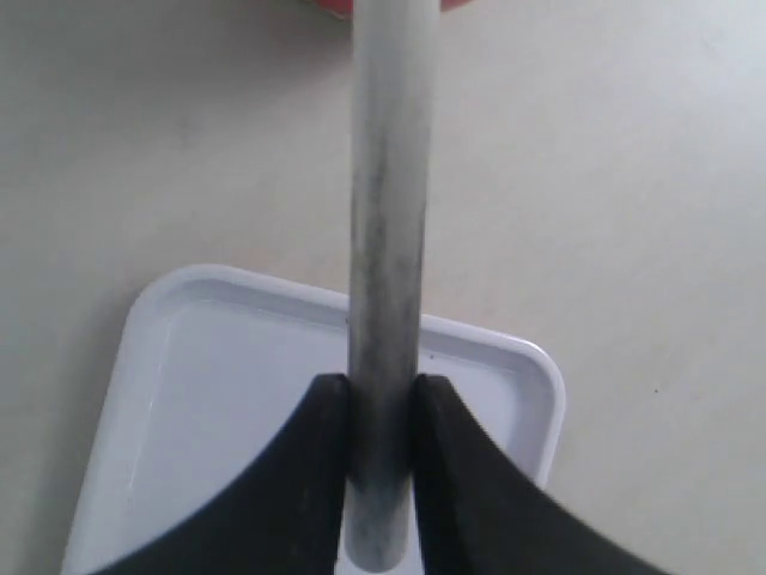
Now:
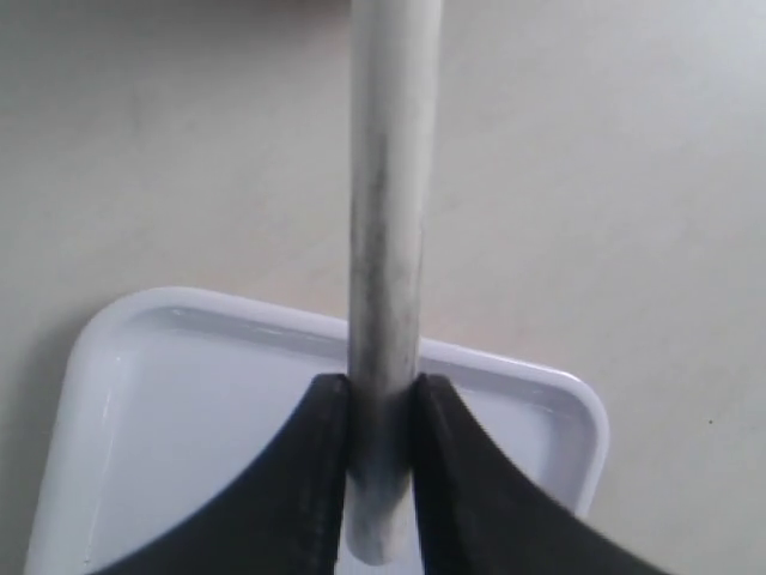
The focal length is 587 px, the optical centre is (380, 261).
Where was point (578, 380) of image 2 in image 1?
[539, 348]
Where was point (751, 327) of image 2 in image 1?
[684, 308]
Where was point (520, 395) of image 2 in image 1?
[490, 362]
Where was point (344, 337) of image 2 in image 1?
[344, 308]
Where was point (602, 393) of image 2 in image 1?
[560, 362]
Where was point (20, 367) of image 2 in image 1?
[85, 330]
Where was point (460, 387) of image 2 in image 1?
[440, 354]
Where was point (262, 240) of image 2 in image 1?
[278, 230]
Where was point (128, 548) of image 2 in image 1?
[165, 485]
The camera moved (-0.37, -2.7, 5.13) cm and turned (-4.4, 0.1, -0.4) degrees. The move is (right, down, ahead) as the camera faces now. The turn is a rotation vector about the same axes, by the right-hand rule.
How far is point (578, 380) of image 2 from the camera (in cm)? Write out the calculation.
In image 1: (539, 348)
Lens distortion: small
Corrected for the turn = (539, 348) rotated by (4.4, -0.1, 0.4) degrees = (536, 303)
Disparity in y = 303 - 380 = -77 px
Pixels from centre = 303 - 261 = 42 px
Depth = (focal length * move down - pixels from centre * move ahead) / disparity = (587 * (-2.7) - 42 * 5.13) / (-77) = (-1584.9 - 215.46) / (-77) = -1800.36 / (-77) = 23.4 cm
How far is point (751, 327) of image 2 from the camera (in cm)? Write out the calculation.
In image 1: (684, 308)
Lens distortion: small
Corrected for the turn = (684, 308) rotated by (4.4, -0.1, 0.4) degrees = (682, 265)
Disparity in x = 682 - 751 = -69 px
Pixels from centre = 682 - 380 = 302 px
Depth = (focal length * move right - pixels from centre * move ahead) / disparity = (587 * (-0.37) - 302 * 5.13) / (-69) = (-217.19 - 1549.26) / (-69) = -1766.45 / (-69) = 25.6 cm
